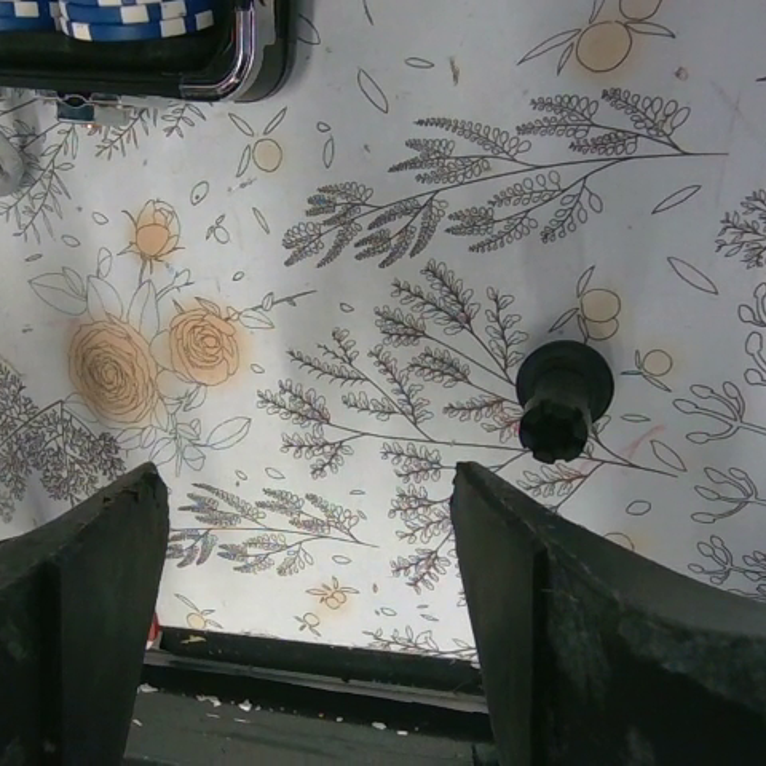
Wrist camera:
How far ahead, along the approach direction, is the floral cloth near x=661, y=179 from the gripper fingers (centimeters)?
5.9 cm
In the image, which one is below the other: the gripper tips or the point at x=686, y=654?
The point at x=686, y=654
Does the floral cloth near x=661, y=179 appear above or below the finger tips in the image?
Above
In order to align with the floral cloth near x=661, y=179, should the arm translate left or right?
Right
